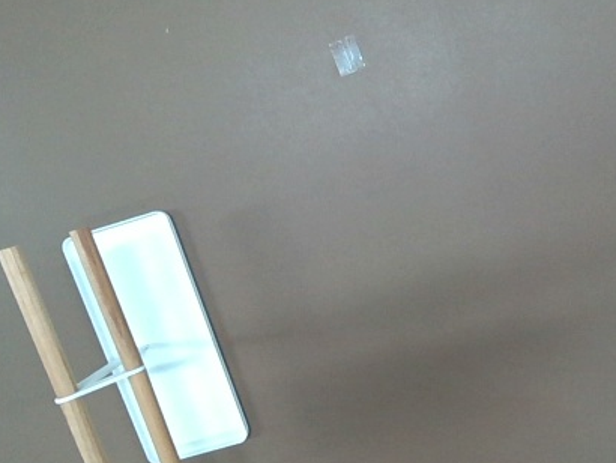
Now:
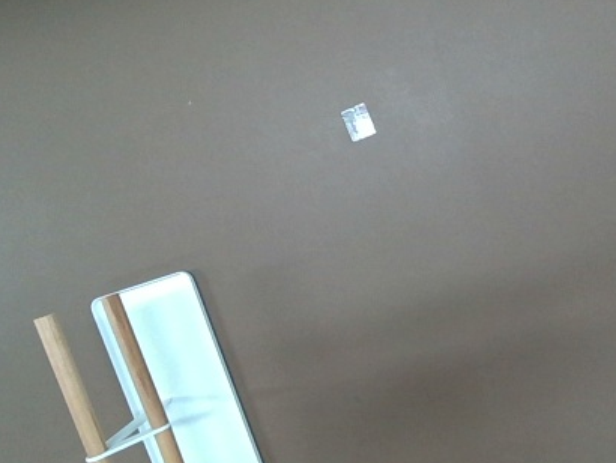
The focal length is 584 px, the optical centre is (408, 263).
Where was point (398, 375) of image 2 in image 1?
[385, 323]
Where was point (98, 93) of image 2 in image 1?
[67, 18]
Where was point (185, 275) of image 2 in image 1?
[162, 215]
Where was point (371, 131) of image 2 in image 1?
[360, 65]
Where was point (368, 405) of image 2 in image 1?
[353, 353]
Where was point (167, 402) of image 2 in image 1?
[143, 347]
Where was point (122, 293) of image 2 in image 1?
[95, 231]
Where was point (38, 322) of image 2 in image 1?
[1, 254]
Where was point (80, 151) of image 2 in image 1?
[49, 80]
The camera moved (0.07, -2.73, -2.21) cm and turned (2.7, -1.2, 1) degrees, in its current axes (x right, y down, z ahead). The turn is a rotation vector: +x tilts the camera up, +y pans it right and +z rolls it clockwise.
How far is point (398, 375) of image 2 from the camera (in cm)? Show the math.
Same point in image 1: (385, 323)
Lens distortion: small
Without the rotation = (385, 323) rotated by (-2.7, 1.2, -1) degrees = (398, 351)
Shift in y = 351 - 375 = -24 px
Pixels from centre = 351 - 263 = 88 px
Depth = (focal length * move down - pixels from centre * move ahead) / shift = (584 * (-2.73) - 88 * (-2.21)) / (-24) = (-1594.32 - (-194.48)) / (-24) = -1399.84 / (-24) = 58.3 cm
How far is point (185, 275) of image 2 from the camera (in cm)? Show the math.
Same point in image 1: (162, 215)
Lens distortion: small
Without the rotation = (162, 215) rotated by (-2.7, 1.2, -1) degrees = (176, 247)
Shift in y = 247 - 275 = -28 px
Pixels from centre = 247 - 263 = -16 px
Depth = (focal length * move down - pixels from centre * move ahead) / shift = (584 * (-2.73) - (-16) * (-2.21)) / (-28) = (-1594.32 - 35.36) / (-28) = -1629.68 / (-28) = 58.2 cm
